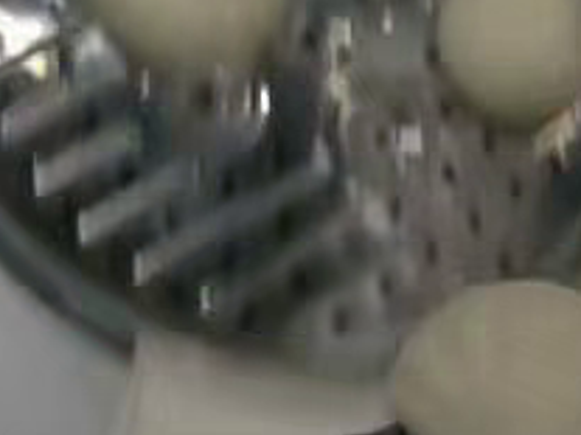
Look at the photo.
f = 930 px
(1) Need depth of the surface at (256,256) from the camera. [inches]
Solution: 15in, roughly.
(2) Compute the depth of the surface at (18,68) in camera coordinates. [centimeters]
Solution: Roughly 37cm from the viewpoint.
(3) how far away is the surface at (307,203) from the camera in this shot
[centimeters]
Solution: It's roughly 38cm from the lens.
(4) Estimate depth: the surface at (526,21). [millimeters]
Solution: About 363mm.
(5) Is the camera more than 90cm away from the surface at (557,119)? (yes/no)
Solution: no
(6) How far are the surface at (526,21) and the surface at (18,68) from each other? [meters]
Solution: It comes to 0.19m.
